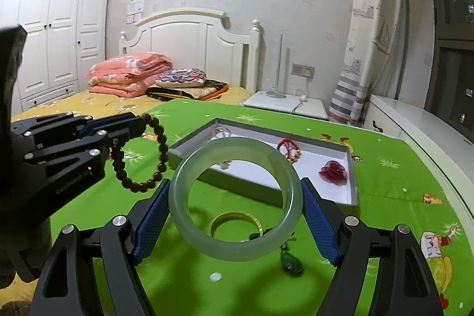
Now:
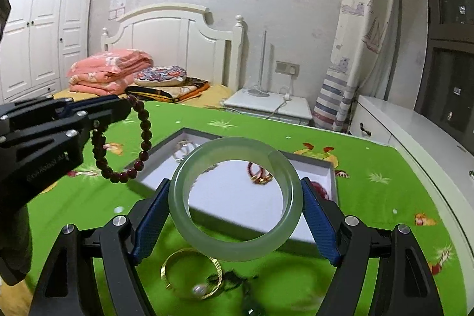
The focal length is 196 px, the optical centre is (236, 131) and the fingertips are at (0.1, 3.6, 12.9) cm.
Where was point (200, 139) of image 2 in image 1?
[233, 128]
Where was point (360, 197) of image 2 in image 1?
[373, 178]
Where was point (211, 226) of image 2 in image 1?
[248, 194]
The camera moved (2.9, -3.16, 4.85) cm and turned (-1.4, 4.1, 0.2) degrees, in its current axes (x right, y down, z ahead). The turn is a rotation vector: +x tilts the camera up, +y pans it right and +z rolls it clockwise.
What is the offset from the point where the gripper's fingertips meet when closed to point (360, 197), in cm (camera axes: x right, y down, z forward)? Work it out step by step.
In image 1: (373, 178)
Lens distortion: too large to triangulate
Depth by eye ≈ 26.6 cm
Right of the camera ≈ 20.8 cm
Down from the camera ≈ 11.1 cm
From the fingertips = (right, down, depth) − fingertips = (20.8, 11.1, 26.6) − (0.1, 3.6, 12.9) = (20.7, 7.5, 13.7) cm
Is that point where the fingertips would close? no
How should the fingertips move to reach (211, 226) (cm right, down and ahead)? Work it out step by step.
In image 1: (248, 194)
Lens distortion: too large to triangulate
Depth by eye ≈ 20.8 cm
Right of the camera ≈ -2.9 cm
Down from the camera ≈ 11.0 cm
From the fingertips = (right, down, depth) − fingertips = (-2.9, 11.0, 20.8) − (0.1, 3.6, 12.9) = (-3.0, 7.4, 7.9) cm
Is that point where the fingertips would close? no
